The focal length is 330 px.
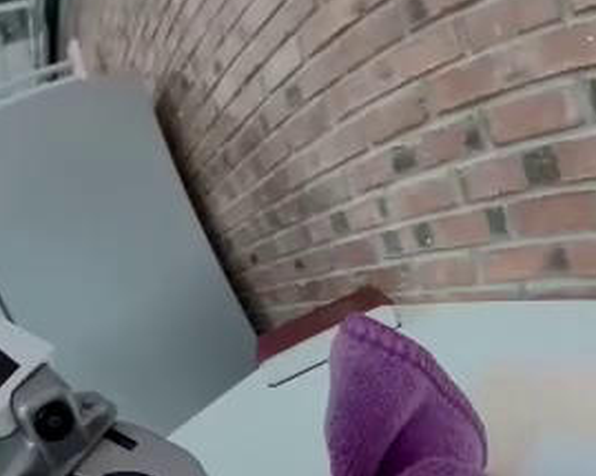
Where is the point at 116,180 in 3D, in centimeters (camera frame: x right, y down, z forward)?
(-45.1, -15.9, 87.2)

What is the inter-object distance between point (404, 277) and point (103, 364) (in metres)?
0.71

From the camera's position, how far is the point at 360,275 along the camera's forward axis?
0.65 metres

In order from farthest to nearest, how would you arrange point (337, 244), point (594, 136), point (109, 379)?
point (109, 379)
point (337, 244)
point (594, 136)

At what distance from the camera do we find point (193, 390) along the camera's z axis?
840 mm

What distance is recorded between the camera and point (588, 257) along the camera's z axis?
0.31m

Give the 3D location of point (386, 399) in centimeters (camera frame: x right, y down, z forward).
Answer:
(1.9, 3.6, 6.8)

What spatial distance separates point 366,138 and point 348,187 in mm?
95

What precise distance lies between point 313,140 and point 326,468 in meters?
0.54

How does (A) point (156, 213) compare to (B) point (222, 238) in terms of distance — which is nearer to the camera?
(A) point (156, 213)

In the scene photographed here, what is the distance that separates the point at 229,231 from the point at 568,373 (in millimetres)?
918

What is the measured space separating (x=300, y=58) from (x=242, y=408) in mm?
576

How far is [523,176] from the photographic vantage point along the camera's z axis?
0.36 m

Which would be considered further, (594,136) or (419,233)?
(419,233)

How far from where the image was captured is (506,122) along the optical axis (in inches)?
14.35

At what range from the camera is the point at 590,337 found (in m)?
0.24

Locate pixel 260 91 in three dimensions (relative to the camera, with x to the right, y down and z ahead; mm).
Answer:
(-82, -291, 709)

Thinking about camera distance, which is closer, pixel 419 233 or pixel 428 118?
pixel 428 118

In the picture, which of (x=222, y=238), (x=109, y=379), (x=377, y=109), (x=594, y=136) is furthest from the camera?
(x=222, y=238)

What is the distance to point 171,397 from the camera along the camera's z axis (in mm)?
806

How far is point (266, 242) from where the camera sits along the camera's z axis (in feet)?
2.88

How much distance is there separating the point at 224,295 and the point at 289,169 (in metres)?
0.42

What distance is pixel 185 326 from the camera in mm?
876
